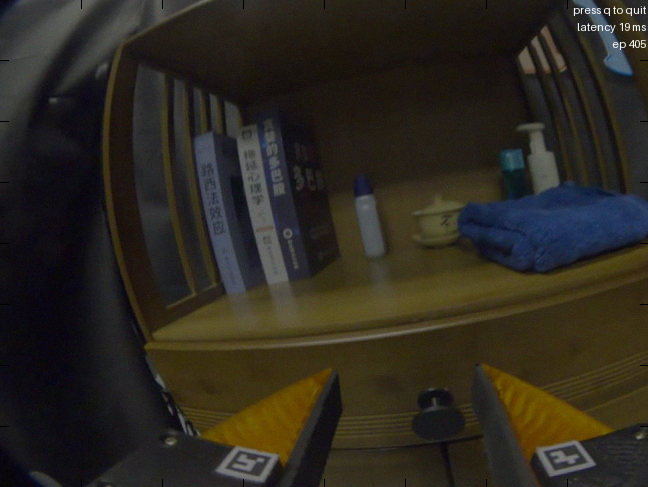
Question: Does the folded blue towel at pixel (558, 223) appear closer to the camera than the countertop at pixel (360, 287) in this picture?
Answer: Yep.

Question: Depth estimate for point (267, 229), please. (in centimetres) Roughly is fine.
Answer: 45cm.

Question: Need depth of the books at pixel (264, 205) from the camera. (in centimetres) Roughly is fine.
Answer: 45cm.

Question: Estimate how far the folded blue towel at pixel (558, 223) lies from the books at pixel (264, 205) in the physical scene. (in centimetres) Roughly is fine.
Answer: 36cm.

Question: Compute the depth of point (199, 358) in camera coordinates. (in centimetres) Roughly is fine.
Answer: 27cm.

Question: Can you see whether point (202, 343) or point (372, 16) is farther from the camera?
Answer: Point (372, 16).

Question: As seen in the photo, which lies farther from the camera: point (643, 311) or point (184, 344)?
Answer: Point (184, 344).

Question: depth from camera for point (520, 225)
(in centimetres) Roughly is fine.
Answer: 24cm.

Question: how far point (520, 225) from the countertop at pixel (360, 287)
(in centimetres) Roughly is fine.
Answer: 17cm.

